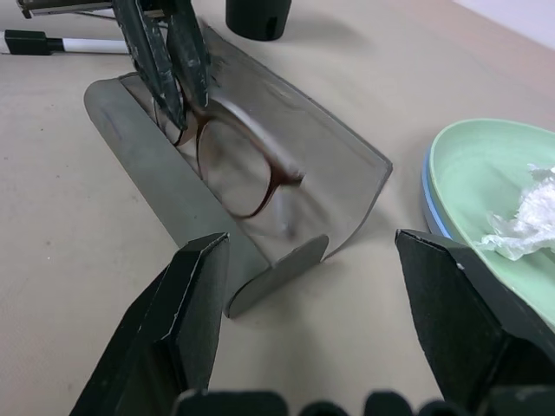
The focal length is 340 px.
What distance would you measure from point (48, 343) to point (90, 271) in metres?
0.033

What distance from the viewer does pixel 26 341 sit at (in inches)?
5.04

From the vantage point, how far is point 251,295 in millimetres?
142

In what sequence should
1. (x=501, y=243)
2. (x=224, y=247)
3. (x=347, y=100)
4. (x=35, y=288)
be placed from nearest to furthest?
(x=224, y=247) < (x=35, y=288) < (x=501, y=243) < (x=347, y=100)

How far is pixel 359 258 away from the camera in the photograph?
0.179 m

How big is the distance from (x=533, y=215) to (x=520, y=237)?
0.045ft

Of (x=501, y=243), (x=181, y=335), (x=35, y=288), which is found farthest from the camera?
(x=501, y=243)

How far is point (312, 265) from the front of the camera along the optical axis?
16.6 cm

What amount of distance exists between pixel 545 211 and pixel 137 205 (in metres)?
0.214

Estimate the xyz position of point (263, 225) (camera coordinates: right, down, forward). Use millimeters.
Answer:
(-5, 9, 170)

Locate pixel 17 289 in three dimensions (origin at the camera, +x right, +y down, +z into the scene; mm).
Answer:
(-106, 34, 140)

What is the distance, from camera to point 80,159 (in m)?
0.194

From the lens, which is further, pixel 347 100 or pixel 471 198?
pixel 347 100

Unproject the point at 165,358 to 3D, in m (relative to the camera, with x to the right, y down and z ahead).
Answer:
(-0.019, 0.027, 0.061)

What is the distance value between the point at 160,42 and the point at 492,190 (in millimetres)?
226

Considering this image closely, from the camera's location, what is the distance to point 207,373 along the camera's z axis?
0.254 feet

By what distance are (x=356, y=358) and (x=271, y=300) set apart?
4.4 cm

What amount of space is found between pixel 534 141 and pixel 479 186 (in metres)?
0.079

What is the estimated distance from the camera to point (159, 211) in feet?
0.518

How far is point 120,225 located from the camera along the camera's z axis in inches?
6.69

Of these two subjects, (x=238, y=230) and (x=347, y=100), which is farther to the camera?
(x=347, y=100)

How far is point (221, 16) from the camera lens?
0.346 m

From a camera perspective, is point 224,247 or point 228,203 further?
point 228,203
